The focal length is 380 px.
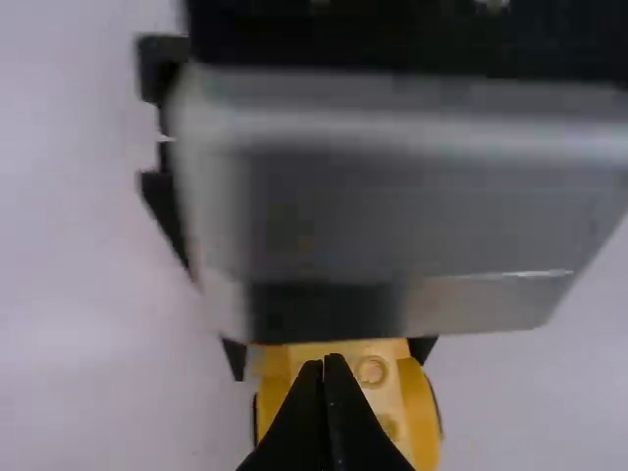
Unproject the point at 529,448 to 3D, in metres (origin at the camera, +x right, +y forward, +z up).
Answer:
(0.079, 0.145, -0.080)

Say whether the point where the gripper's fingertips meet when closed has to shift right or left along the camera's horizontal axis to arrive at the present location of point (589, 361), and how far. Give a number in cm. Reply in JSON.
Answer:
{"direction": "right", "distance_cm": 10.9}

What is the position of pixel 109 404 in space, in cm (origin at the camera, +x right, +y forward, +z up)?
(-8.2, 14.6, -6.4)

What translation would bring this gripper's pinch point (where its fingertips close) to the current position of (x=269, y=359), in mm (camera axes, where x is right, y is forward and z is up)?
(-18, 30, -5)

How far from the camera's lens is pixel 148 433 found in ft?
0.47

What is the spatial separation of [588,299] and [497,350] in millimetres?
48

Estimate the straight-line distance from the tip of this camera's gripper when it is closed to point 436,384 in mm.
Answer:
76

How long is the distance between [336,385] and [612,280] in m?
0.15

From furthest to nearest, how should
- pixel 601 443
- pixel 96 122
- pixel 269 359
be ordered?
pixel 96 122 → pixel 601 443 → pixel 269 359

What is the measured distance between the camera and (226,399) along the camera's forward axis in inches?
5.81

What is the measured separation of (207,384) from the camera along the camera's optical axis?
14.9 cm

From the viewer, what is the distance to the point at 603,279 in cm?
16.6

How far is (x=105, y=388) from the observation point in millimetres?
147

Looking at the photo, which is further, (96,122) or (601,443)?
(96,122)

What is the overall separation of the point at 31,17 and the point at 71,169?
9.3cm

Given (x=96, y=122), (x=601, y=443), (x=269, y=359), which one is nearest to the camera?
(x=269, y=359)

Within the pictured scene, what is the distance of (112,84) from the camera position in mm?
187

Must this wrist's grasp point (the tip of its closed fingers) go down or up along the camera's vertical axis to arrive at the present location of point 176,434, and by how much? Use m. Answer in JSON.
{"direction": "down", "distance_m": 0.039}

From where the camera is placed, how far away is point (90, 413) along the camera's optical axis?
0.474 feet

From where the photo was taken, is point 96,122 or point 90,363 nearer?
point 90,363

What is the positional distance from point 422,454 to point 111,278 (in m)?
0.14

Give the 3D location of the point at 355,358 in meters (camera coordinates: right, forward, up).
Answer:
(0.010, 0.116, -0.036)

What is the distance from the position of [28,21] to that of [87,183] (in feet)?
0.33

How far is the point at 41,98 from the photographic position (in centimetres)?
18.3

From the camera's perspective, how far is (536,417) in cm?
14.9

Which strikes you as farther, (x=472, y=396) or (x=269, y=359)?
(x=472, y=396)

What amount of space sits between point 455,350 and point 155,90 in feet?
0.46
